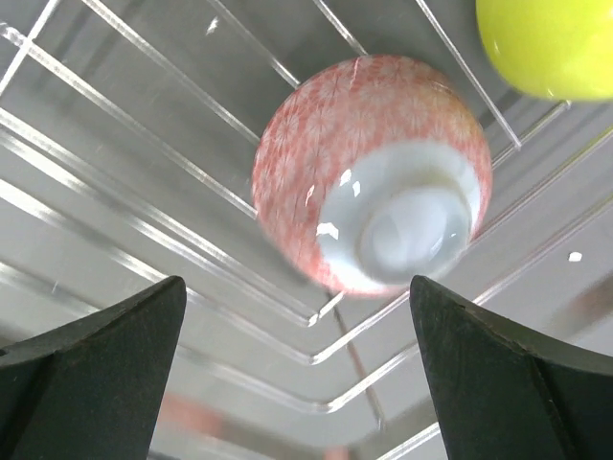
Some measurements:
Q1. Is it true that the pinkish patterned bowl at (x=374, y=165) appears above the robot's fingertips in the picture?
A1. Yes.

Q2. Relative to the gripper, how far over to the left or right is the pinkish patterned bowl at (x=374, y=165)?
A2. 1 inch right.

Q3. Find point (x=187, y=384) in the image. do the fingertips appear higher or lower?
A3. In the image, the fingertips appear higher than point (x=187, y=384).

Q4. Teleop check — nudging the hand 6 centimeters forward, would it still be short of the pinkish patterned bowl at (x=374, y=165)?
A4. No.

